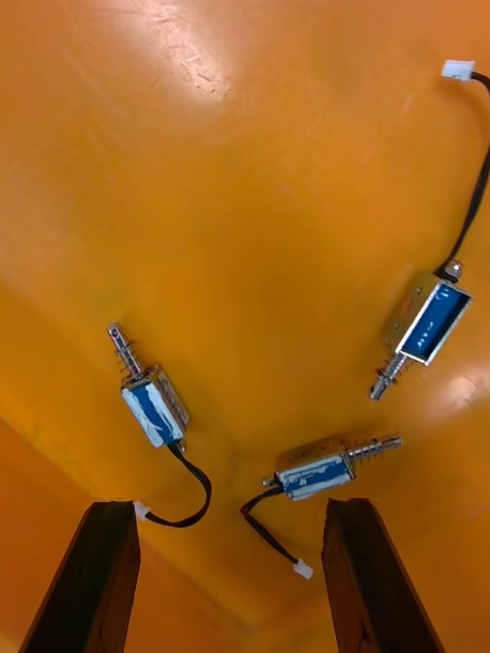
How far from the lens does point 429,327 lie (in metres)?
0.15

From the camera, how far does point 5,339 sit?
6.80 inches

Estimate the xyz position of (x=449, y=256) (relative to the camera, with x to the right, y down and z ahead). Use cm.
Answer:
(7.5, -2.6, 15.4)

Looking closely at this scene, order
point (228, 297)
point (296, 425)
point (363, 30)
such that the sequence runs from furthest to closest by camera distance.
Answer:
point (296, 425)
point (228, 297)
point (363, 30)

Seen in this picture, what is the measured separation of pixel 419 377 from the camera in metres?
0.17

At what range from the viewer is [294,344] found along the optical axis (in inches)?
6.67

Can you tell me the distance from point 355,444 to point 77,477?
0.425ft

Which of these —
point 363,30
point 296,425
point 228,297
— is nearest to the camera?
point 363,30

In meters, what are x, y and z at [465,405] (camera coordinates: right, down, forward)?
(0.092, 0.033, 0.177)

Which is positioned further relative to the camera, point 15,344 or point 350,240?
point 15,344

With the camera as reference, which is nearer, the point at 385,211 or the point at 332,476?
the point at 385,211

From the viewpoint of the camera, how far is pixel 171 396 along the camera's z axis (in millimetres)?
173

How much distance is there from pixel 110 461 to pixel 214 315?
0.09m

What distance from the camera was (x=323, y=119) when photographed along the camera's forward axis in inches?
5.46

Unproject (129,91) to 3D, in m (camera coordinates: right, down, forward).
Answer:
(-0.039, -0.079, 0.137)

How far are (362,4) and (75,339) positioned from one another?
15.6 cm

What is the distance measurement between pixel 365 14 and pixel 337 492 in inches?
7.35

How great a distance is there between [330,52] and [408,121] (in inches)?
1.33

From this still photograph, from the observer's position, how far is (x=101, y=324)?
0.555 feet

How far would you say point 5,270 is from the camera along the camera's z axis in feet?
0.53

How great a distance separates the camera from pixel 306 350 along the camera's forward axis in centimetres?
17.0

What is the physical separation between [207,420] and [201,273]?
0.215 ft

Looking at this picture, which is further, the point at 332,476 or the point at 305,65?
the point at 332,476
